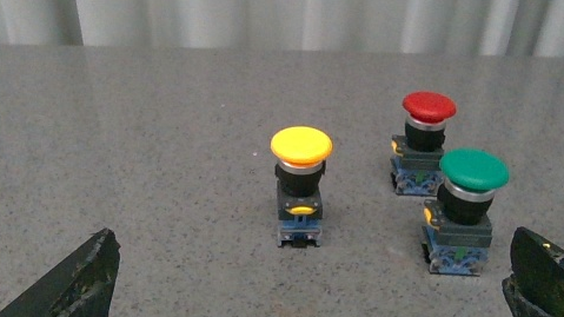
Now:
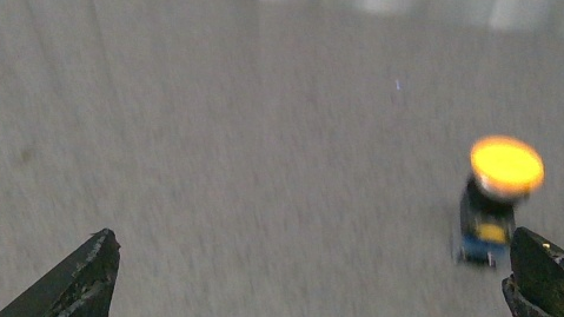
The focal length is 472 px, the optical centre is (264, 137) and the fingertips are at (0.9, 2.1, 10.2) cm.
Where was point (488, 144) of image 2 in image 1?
[285, 130]
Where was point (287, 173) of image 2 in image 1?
[115, 201]
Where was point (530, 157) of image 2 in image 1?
[320, 136]
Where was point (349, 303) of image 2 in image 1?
[182, 307]
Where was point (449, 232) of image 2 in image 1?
[273, 223]
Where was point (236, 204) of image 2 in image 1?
[60, 240]
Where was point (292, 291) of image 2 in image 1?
[123, 306]
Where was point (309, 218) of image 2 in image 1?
[138, 238]
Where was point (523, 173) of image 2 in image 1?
[316, 150]
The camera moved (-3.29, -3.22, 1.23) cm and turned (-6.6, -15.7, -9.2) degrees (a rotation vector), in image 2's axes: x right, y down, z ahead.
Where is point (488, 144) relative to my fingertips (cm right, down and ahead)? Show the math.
Match in image 1: (285, 130)
Lens distortion: small
With the camera's turn undone = (285, 130) rotated by (6.6, 15.7, 9.2) degrees = (425, 88)
Disparity in x = 425 - 488 = -63 px
Pixels from centre = 425 - 264 = 161 px
Depth = (focal length * move right - pixels from centre * move ahead) / disparity = (472 * (-3.29) - 161 * 1.23) / (-63) = (-1552.88 - 198.03) / (-63) = -1750.91 / (-63) = 27.8 cm
Right of the camera = (x - centre x) * depth / focal length = (488 - 264) * 27.8 / 472 = 13.2 cm
Down from the camera = (y - centre y) * depth / focal length = (144 - 137) * 27.8 / 472 = 0.4 cm
Offset = (right, down, depth) - fingertips = (13.2, 0.4, 27.8) - (0.9, 2.1, 10.2) = (12.3, -1.7, 17.6) cm
Between the fingers? no
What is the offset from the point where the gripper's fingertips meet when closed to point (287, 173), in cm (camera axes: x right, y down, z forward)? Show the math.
Match in image 1: (115, 201)
Lens distortion: small
With the camera's turn undone = (115, 201) rotated by (6.6, 15.7, 9.2) degrees = (246, 131)
Disparity in y = 131 - 173 = -42 px
Pixels from centre = 131 - 137 = -6 px
Depth = (focal length * move down - pixels from centre * move ahead) / disparity = (472 * (-3.22) - (-6) * 1.23) / (-42) = (-1519.84 - (-7.38)) / (-42) = -1512.46 / (-42) = 36.0 cm
Right of the camera = (x - centre x) * depth / focal length = (287 - 264) * 36.0 / 472 = 1.8 cm
Down from the camera = (y - centre y) * depth / focal length = (173 - 137) * 36.0 / 472 = 2.7 cm
Offset = (right, down, depth) - fingertips = (1.8, 2.7, 36.0) - (0.9, 2.1, 10.2) = (0.9, 0.6, 25.8) cm
Between the fingers? no
